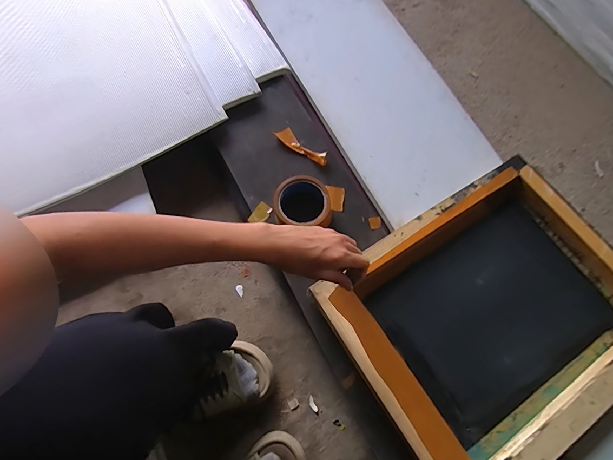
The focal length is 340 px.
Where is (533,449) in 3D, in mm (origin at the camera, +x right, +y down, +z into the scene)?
(304, 295, 459)

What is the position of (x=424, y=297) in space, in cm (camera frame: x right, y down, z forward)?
(19.8, 11.3, 57.4)

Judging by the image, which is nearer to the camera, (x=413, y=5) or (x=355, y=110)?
(x=355, y=110)

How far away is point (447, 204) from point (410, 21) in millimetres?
528

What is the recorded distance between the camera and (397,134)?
2.216 ft

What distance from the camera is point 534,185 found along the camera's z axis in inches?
24.28

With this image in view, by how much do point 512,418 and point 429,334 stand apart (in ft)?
0.516

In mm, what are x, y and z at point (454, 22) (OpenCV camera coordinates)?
(361, -507, 836)

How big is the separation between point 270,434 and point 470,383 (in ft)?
1.047

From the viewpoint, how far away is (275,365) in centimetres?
58.8

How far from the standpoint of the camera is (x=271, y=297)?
0.621 m

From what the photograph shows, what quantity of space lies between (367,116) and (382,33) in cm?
21.9

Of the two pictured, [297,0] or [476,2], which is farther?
[476,2]

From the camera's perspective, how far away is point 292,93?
2.215ft

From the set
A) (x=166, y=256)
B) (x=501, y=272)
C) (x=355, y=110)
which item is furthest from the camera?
(x=355, y=110)

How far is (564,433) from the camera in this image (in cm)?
46.8

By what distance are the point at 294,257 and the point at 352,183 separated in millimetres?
309

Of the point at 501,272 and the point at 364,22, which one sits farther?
the point at 364,22

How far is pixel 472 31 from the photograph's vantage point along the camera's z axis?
82.3 centimetres

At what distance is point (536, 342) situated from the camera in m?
0.535

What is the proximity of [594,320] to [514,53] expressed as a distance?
619 millimetres

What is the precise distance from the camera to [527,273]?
57.8 cm

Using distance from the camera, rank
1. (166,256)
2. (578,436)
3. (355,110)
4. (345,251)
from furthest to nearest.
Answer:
(355,110), (578,436), (345,251), (166,256)
